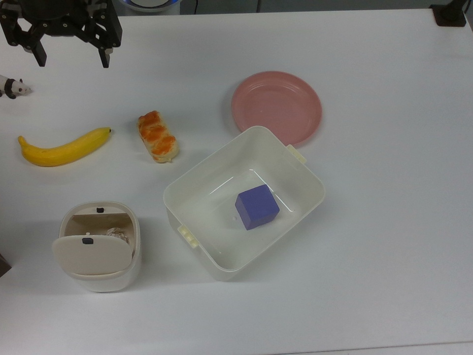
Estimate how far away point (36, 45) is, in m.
0.606
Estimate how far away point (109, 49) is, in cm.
60.6
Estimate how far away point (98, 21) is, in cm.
55.3
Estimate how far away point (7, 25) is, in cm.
56.2
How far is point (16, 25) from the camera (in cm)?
57.7
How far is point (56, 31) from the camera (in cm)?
57.0
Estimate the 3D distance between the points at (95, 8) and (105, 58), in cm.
8.6
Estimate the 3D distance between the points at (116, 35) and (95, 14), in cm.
3.8
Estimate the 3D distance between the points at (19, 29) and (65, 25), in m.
0.090
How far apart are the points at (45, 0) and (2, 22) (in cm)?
9.9
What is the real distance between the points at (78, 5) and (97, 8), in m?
0.027
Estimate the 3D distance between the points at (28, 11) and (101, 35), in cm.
10.9
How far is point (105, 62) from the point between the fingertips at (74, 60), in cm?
5.0
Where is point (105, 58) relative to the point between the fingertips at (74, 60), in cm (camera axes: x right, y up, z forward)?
4.8, -0.1, -1.7
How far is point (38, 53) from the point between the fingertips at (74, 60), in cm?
5.1
